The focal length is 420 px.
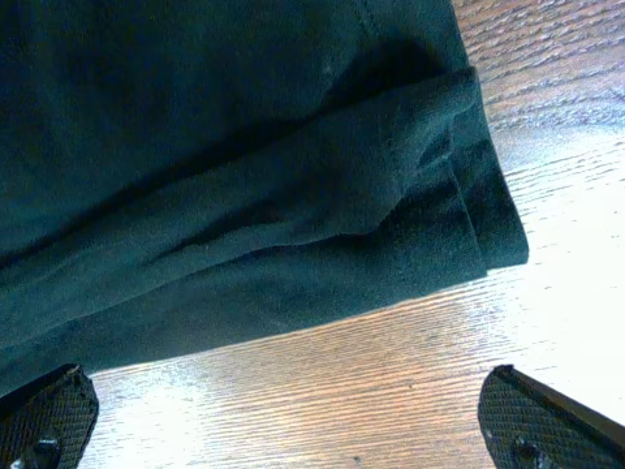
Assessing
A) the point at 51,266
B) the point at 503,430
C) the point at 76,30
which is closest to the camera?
the point at 503,430

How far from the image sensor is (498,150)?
13.1 centimetres

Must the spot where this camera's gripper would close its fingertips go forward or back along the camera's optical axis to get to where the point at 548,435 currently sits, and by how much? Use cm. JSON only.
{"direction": "back", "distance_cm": 1.9}

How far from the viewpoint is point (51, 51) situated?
0.433 ft

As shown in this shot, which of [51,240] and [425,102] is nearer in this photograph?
[425,102]

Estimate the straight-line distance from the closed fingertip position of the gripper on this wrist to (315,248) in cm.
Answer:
5.1

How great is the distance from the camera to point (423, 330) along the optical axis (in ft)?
0.51

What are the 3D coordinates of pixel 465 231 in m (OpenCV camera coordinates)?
(0.043, -0.001, 0.123)

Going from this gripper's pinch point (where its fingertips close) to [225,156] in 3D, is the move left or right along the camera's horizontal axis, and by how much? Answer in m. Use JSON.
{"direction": "left", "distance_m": 0.022}

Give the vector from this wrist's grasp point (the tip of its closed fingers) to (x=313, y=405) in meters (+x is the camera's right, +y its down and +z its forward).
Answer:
(0.006, 0.037, 0.081)

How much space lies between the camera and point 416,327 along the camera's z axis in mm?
157

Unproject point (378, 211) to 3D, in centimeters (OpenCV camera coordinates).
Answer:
(1.9, -0.7, 12.4)

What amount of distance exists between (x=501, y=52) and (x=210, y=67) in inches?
3.34

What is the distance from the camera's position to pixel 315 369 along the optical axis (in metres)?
0.17

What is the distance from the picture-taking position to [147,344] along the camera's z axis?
0.541 feet

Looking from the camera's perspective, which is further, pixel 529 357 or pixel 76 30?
pixel 529 357

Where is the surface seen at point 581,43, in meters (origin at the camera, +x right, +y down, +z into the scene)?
(0.072, -0.051, 0.118)

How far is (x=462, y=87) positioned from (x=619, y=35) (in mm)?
46

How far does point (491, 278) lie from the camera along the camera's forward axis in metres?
0.15

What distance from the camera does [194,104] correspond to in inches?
5.25

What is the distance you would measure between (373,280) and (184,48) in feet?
0.30

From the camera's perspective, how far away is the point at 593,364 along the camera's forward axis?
154 millimetres

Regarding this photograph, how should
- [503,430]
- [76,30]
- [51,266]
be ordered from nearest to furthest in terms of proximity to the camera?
[503,430]
[76,30]
[51,266]

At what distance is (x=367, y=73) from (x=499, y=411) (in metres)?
0.09

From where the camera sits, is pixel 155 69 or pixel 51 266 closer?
pixel 155 69

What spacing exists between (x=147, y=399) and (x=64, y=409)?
0.371ft
